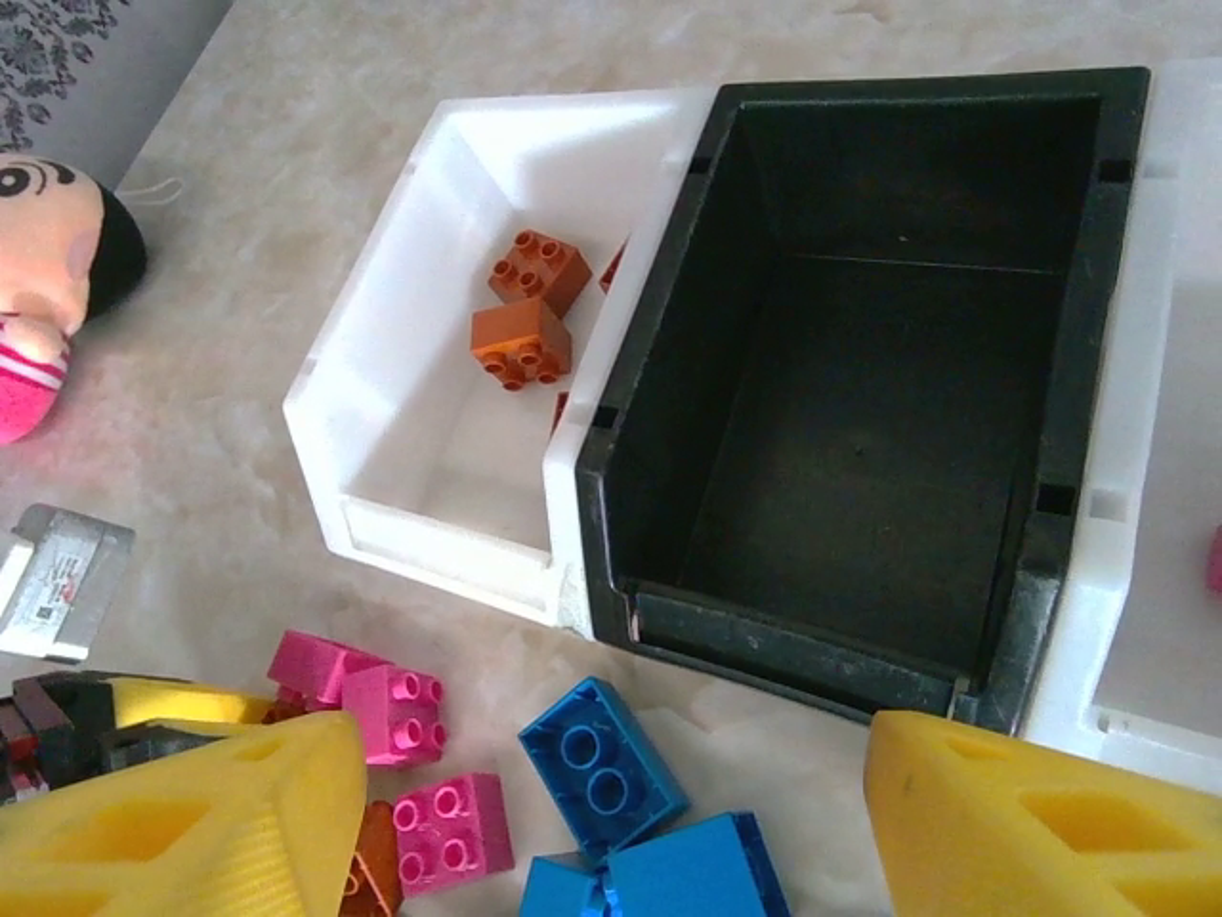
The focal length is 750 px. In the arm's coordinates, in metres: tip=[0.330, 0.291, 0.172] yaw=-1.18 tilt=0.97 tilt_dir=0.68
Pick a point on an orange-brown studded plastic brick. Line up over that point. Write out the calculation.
Orange-brown studded plastic brick: pixel (371, 889)
Going straight down, the gripper lands at: (815, 799)
Offset right in the image ≈ -0.144 m
Offset up in the image ≈ -0.026 m
Image right, in the arm's axes = (cos(yaw), sin(yaw)) = (cos(-1.18), sin(-1.18)) = (0.381, -0.925)
Image up, in the arm's axes = (-sin(yaw), cos(yaw)) = (0.925, 0.381)
Move = offset right × image right + offset up × image up = -0.144 × (0.381, -0.925) + (-0.026) × (0.925, 0.381) = (-0.079, 0.123) m
New position = tip + move = (0.330, 0.291) + (-0.079, 0.123) = (0.251, 0.414) m
Length of the move = √((-0.079)² + 0.123²) = 0.146 m
Already lined up (within 0.02 m)? 0.146 ≥ 0.02, so no
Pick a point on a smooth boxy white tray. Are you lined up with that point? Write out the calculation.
Smooth boxy white tray: pixel (440, 482)
Going straight down, the gripper lands at: (815, 799)
Offset right in the image ≈ -0.142 m
Offset up in the image ≈ 0.127 m
Image right, in the arm's axes = (cos(yaw), sin(yaw)) = (cos(-1.18), sin(-1.18)) = (0.381, -0.925)
Image up, in the arm's axes = (-sin(yaw), cos(yaw)) = (0.925, 0.381)
Move = offset right × image right + offset up × image up = -0.142 × (0.381, -0.925) + 0.127 × (0.925, 0.381) = (0.063, 0.180) m
New position = tip + move = (0.330, 0.291) + (0.063, 0.180) = (0.393, 0.471) m
Length of the move = √(0.063² + 0.180²) = 0.191 m
Lined up (within 0.02 m)? 0.191 ≥ 0.02, so no
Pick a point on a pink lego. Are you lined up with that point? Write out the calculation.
Pink lego: pixel (451, 826)
Going straight down, the gripper lands at: (815, 799)
Offset right in the image ≈ -0.114 m
Offset up in the image ≈ -0.007 m
Image right, in the arm's axes = (cos(yaw), sin(yaw)) = (cos(-1.18), sin(-1.18)) = (0.381, -0.925)
Image up, in the arm's axes = (-sin(yaw), cos(yaw)) = (0.925, 0.381)
Move = offset right × image right + offset up × image up = -0.114 × (0.381, -0.925) + (-0.007) × (0.925, 0.381) = (-0.050, 0.103) m
New position = tip + move = (0.330, 0.291) + (-0.050, 0.103) = (0.280, 0.394) m
Length of the move = √((-0.050)² + 0.103²) = 0.114 m
Lined up (within 0.02 m)? 0.114 ≥ 0.02, so no
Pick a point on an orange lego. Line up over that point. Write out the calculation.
Orange lego: pixel (520, 339)
Going straight down, the gripper lands at: (815, 799)
Offset right in the image ≈ -0.088 m
Offset up in the image ≈ 0.166 m
Image right, in the arm's axes = (cos(yaw), sin(yaw)) = (cos(-1.18), sin(-1.18)) = (0.381, -0.925)
Image up, in the arm's axes = (-sin(yaw), cos(yaw)) = (0.925, 0.381)
Move = offset right × image right + offset up × image up = -0.088 × (0.381, -0.925) + 0.166 × (0.925, 0.381) = (0.120, 0.145) m
New position = tip + move = (0.330, 0.291) + (0.120, 0.145) = (0.450, 0.436) m
Length of the move = √(0.120² + 0.145²) = 0.188 m
Already lined up (within 0.02 m)? 0.188 ≥ 0.02, so no
